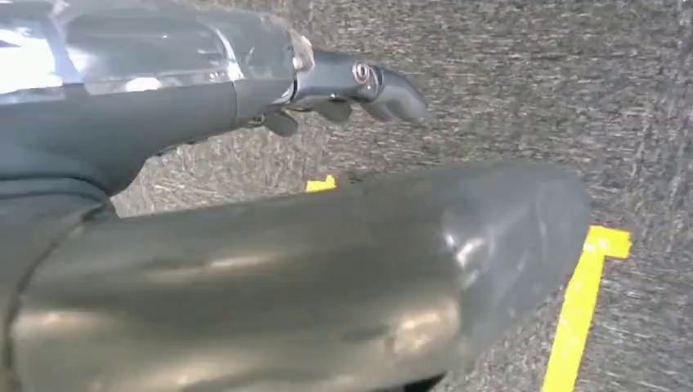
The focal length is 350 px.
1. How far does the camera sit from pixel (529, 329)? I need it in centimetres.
60.8
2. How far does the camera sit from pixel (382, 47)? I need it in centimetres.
59.6
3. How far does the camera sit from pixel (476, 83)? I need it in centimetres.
56.3
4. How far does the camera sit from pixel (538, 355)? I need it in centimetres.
61.1
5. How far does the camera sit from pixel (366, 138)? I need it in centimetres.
63.3
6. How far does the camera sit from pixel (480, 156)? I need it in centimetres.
58.1
